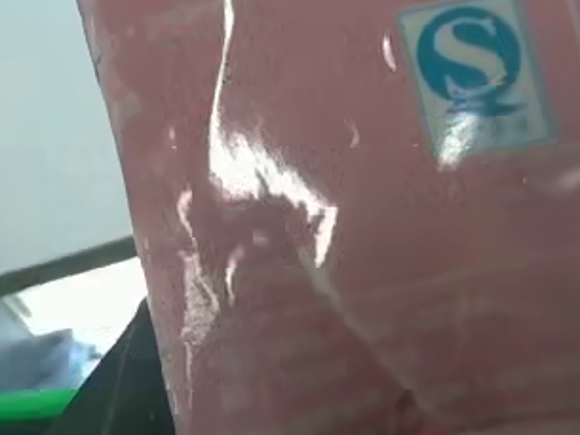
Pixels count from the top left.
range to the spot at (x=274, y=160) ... 5.8cm
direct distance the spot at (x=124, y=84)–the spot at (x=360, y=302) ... 2.6cm
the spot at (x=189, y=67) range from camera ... 6.0cm
